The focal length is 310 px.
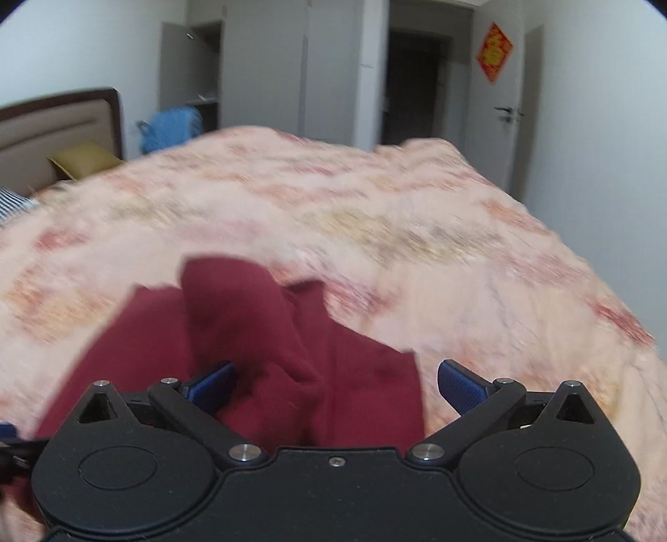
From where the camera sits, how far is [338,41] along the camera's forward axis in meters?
2.12

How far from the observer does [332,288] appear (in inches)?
13.98

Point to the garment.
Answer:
(259, 333)

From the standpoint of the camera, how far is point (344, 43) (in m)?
2.13

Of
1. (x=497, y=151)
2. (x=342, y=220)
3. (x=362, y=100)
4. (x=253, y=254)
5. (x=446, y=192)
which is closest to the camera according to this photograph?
(x=253, y=254)

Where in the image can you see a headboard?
(54,124)

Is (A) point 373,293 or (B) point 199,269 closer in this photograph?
(B) point 199,269

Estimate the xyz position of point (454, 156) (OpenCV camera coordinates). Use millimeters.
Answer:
(443, -500, 1062)

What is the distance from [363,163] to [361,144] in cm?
181.3

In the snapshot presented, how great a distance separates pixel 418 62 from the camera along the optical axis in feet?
10.88

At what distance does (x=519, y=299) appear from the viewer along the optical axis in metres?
0.34

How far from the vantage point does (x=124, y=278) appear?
35.4 cm

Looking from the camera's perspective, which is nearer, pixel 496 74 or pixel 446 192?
pixel 446 192

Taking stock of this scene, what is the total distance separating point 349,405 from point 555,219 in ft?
7.31

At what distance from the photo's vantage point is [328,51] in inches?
85.80

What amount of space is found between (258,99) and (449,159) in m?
2.23

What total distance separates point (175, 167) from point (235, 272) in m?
1.06

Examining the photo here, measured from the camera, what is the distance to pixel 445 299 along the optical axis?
1.132ft

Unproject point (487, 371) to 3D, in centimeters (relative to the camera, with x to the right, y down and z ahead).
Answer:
(13.2, 7.5, 24.9)
